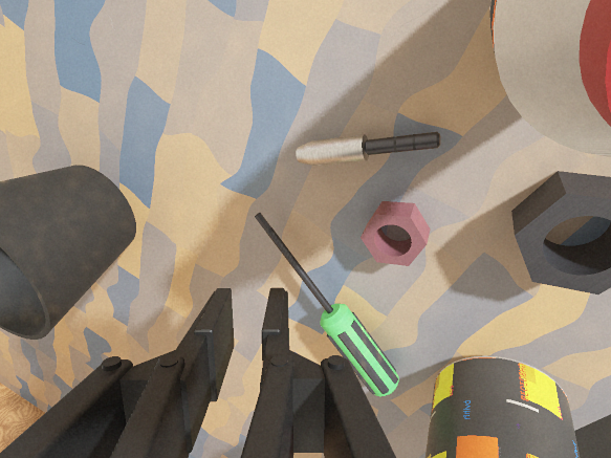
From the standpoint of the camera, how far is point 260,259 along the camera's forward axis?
22.7 centimetres

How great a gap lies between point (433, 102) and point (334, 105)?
0.040 metres

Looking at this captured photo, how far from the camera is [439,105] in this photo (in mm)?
149

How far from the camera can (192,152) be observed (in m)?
0.205

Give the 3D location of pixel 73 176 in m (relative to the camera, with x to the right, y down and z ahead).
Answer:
(-0.136, -0.031, 0.226)

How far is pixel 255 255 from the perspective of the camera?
0.227 meters

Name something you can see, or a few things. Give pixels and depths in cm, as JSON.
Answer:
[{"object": "screwdriver", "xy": [346, 331], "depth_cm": 20.7}, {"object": "bottle", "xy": [552, 64], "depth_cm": 5.4}, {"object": "cup", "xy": [46, 243], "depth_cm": 19.0}, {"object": "plug", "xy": [362, 148], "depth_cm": 15.8}, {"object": "nut", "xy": [394, 247], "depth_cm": 18.1}]

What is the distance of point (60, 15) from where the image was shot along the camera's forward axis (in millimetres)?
193

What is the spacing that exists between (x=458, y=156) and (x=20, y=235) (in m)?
0.201

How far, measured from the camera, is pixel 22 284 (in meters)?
0.241

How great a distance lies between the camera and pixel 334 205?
0.620ft

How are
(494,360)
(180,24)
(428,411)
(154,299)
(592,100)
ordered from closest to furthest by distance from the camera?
(592,100), (180,24), (494,360), (428,411), (154,299)

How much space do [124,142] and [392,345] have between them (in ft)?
0.638

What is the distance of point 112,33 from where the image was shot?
0.187 m

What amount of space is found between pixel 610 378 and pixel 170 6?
266mm

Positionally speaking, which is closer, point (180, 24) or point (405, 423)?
point (180, 24)

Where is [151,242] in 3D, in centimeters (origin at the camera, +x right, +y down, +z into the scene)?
(-10.3, 0.9, 25.7)

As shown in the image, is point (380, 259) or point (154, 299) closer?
point (380, 259)
